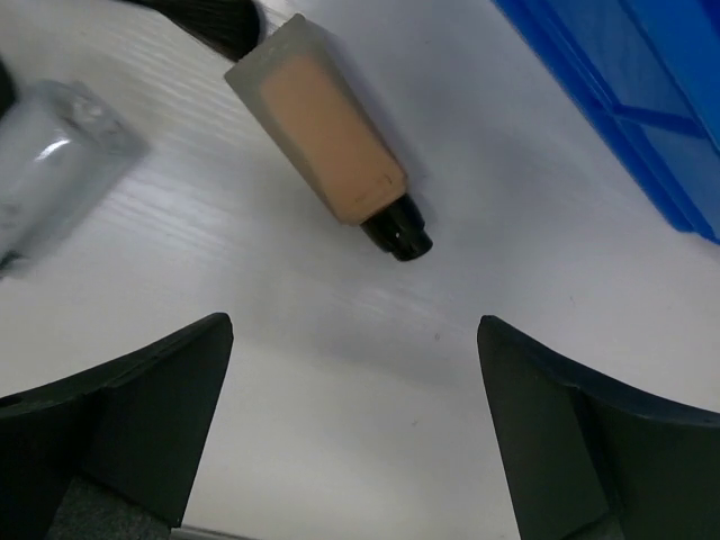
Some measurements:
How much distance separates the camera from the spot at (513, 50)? around 169 millimeters
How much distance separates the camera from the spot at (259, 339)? around 221 millimeters
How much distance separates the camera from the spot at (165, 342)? around 112 millimeters
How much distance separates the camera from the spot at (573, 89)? around 171 millimeters
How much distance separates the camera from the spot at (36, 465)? around 64 millimeters
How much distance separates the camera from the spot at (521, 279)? around 219 millimeters
